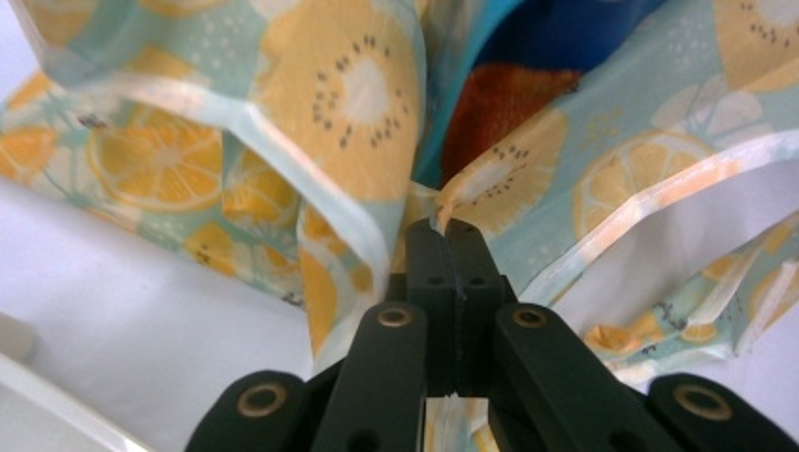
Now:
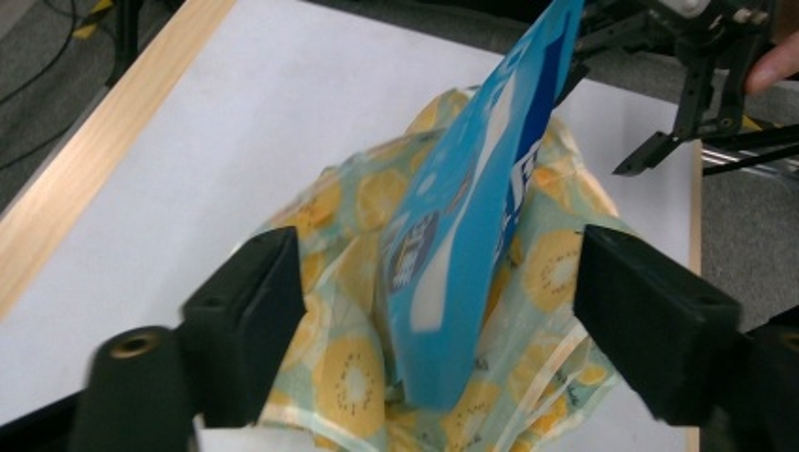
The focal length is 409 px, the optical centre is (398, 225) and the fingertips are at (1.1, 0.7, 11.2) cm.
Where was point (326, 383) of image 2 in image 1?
[298, 61]
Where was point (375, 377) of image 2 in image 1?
[412, 106]
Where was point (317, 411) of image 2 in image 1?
[256, 104]
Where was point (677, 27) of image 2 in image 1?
out of view
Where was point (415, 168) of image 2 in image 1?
out of view
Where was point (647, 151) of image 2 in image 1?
out of view
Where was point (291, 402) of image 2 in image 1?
[193, 75]
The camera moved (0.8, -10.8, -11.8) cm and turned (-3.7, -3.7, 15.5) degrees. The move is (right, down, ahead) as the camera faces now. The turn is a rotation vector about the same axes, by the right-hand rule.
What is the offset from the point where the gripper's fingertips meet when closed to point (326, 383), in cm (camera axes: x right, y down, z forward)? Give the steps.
Same point in image 1: (298, 61)
Lens distortion: small
Without the rotation = (298, 61) rotated by (3.7, 3.7, -15.5) degrees = (279, 63)
Shift in y = 63 - 383 = -320 px
Pixels from centre = 63 - 225 = -162 px
Depth = (focal length × move down - pixels from centre × move ahead) / shift = (409 × (-10.8) - (-162) × (-11.8)) / (-320) = (-4417.2 - 1911.6) / (-320) = -6328.8 / (-320) = 19.8 cm
Right of the camera = (x - centre x) × depth / focal length = (326 - 398) × 19.8 / 409 = -3.5 cm
Down from the camera = (y - centre y) × depth / focal length = (383 - 225) × 19.8 / 409 = 7.6 cm
Offset = (right, down, depth) - fingertips = (-3.5, 7.6, 19.8) - (1.1, 0.7, 11.2) = (-4.6, 6.9, 8.6) cm
Would the fingertips close on that exact spot? no
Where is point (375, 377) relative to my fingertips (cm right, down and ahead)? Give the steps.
Same point in image 1: (412, 106)
Lens distortion: small
Without the rotation = (412, 106) rotated by (3.7, 3.7, -15.5) degrees = (402, 74)
Shift in y = 74 - 377 = -303 px
Pixels from centre = 74 - 225 = -151 px
Depth = (focal length × move down - pixels from centre × move ahead) / shift = (409 × (-10.8) - (-151) × (-11.8)) / (-303) = (-4417.2 - 1781.8) / (-303) = -6199 / (-303) = 20.5 cm
Right of the camera = (x - centre x) × depth / focal length = (375 - 398) × 20.5 / 409 = -1.2 cm
Down from the camera = (y - centre y) × depth / focal length = (377 - 225) × 20.5 / 409 = 7.6 cm
Offset = (right, down, depth) - fingertips = (-1.2, 7.6, 20.5) - (1.1, 0.7, 11.2) = (-2.3, 6.9, 9.3) cm
Would the fingertips close on that exact spot? no
